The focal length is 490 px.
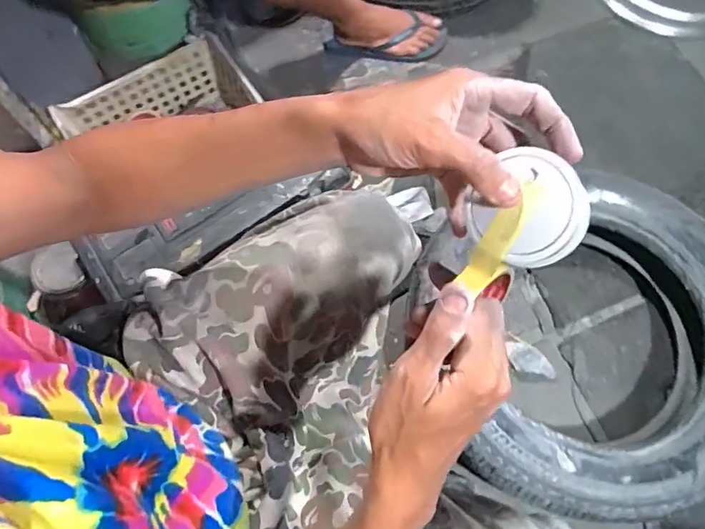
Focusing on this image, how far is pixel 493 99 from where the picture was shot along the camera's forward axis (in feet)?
1.009

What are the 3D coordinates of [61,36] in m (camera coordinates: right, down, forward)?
(-0.711, -0.556, 1.195)

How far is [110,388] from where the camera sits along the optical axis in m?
0.337

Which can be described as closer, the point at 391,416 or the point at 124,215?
the point at 391,416

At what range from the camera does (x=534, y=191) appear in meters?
0.280

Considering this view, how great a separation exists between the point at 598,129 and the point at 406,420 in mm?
1117

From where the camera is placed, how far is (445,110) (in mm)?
297

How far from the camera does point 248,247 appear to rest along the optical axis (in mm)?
496

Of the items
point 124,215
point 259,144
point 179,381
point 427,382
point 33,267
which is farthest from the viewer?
point 33,267

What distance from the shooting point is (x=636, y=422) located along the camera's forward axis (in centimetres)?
82.3

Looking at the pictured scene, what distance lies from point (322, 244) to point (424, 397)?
21.2 centimetres

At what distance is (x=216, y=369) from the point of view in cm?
47.2

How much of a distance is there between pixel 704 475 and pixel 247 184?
708mm

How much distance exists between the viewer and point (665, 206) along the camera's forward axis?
0.808m

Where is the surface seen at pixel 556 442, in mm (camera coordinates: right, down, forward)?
(287, 250, 690)

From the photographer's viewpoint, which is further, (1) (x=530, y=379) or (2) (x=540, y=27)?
(2) (x=540, y=27)

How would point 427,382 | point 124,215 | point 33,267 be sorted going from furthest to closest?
point 33,267 → point 124,215 → point 427,382

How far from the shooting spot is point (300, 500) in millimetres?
503

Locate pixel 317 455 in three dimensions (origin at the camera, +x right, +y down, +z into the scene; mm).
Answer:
(-38, 211, 542)

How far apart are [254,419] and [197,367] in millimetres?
85

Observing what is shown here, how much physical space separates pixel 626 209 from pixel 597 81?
0.504m

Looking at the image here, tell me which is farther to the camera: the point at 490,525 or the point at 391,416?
the point at 490,525

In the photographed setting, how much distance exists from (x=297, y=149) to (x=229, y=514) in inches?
12.65
